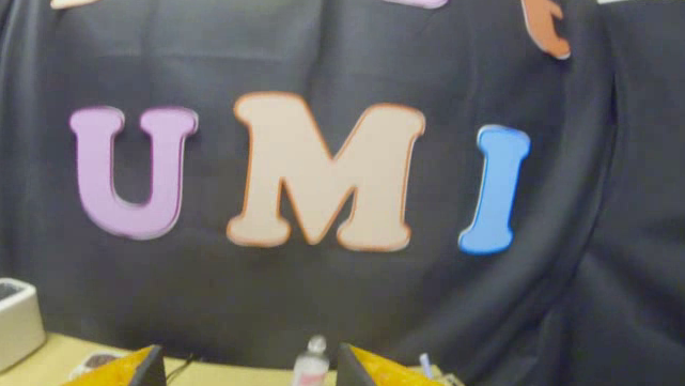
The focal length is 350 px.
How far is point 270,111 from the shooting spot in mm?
644

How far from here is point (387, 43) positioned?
0.677 metres

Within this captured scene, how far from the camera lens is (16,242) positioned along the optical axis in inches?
21.26

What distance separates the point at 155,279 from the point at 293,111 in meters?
0.503

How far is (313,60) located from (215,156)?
301mm

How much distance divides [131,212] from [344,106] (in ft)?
1.672

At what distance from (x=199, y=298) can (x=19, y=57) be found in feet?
2.586

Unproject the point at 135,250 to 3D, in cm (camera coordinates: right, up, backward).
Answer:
(-43.9, -14.1, -62.5)

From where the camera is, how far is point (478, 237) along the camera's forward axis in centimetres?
73.9

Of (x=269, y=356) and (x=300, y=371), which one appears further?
(x=269, y=356)

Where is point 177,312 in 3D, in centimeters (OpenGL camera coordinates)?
(-35.5, -30.6, -65.3)

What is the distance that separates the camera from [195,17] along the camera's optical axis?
0.601 m

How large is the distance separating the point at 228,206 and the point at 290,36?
421 mm

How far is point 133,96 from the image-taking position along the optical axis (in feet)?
1.951

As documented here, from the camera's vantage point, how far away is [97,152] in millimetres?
583

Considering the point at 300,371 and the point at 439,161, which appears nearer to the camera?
the point at 300,371

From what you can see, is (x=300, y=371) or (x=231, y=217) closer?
(x=300, y=371)

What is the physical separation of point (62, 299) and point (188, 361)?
381 mm

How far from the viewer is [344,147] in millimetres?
673

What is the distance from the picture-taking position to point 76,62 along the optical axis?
535 mm

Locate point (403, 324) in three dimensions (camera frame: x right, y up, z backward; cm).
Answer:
(15.8, -34.0, -74.4)
